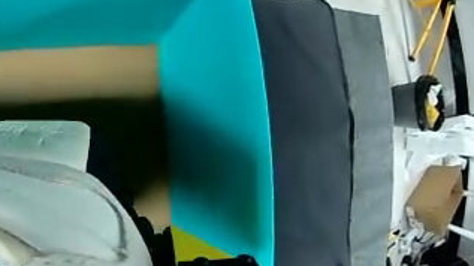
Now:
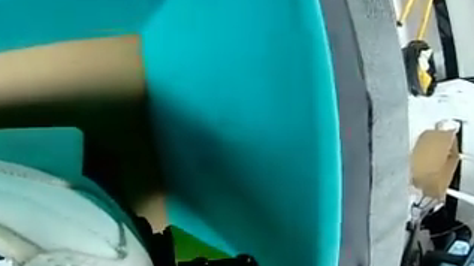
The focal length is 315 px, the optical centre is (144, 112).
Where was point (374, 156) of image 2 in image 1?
[355, 167]
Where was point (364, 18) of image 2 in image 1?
[352, 47]
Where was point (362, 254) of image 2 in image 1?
[342, 258]
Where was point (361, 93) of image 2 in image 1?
[343, 111]
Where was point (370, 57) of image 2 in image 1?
[355, 81]
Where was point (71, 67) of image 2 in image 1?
[102, 66]
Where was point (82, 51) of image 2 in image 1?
[112, 54]
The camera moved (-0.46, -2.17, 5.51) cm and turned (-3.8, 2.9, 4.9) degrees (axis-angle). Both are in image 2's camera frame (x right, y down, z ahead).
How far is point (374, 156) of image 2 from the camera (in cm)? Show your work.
Same point in image 1: (355, 167)
Lens distortion: too large to triangulate
Estimated depth ≈ 25.4 cm
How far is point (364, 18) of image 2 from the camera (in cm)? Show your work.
Same point in image 1: (352, 47)
Lens distortion: too large to triangulate
Estimated depth ≈ 25.1 cm
